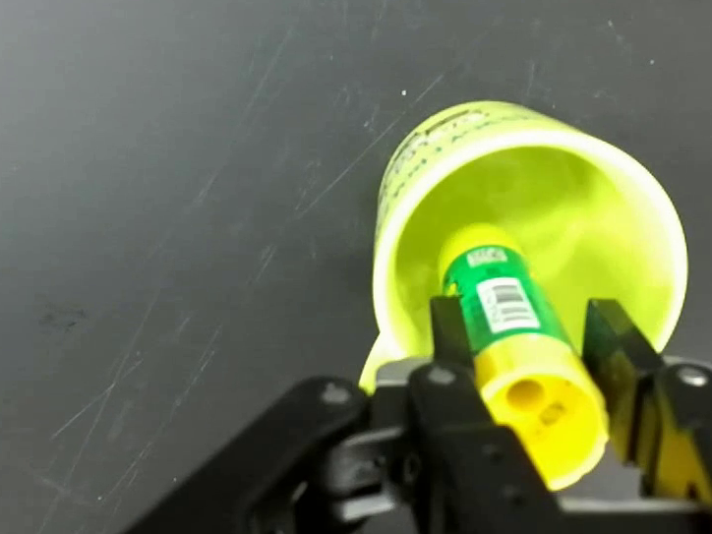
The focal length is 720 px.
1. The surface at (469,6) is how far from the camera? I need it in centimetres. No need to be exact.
I'd say 26 centimetres.
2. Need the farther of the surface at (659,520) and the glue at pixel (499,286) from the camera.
It's the glue at pixel (499,286).
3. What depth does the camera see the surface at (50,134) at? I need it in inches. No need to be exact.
Looks like 11 inches.
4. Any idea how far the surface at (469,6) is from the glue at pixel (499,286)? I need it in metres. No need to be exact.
Approximately 0.14 metres.
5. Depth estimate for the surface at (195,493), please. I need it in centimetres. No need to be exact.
I'd estimate 10 centimetres.
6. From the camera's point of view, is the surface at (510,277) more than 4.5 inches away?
Yes.
